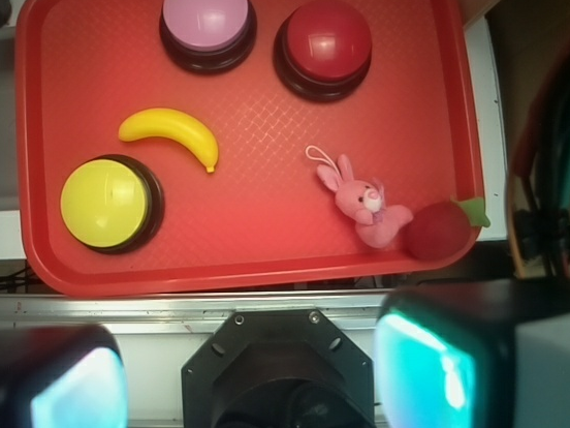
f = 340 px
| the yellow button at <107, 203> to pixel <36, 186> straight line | 7.7 centimeters |
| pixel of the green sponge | Not in view |
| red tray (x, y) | <422, 102> |
